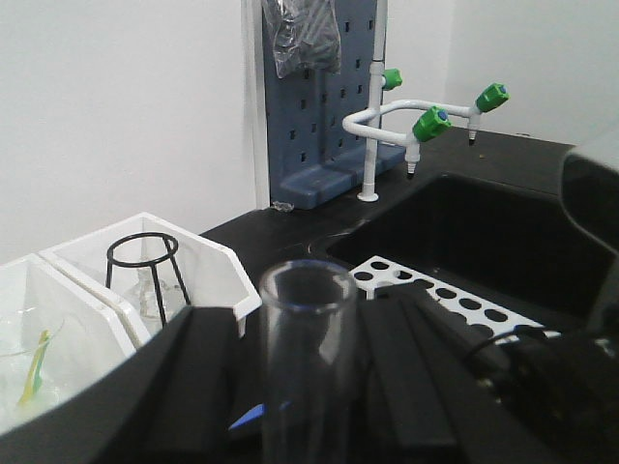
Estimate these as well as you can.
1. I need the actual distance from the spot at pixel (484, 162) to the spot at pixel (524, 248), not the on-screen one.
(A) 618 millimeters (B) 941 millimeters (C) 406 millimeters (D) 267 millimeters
D
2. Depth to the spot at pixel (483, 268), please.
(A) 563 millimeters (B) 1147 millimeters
B
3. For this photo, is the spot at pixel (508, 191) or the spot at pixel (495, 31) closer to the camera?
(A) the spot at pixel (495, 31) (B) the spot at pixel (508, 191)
B
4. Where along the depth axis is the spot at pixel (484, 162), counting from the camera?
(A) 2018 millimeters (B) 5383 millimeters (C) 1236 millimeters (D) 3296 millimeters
C
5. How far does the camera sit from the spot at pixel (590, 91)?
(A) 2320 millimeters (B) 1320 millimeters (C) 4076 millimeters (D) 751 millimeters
B
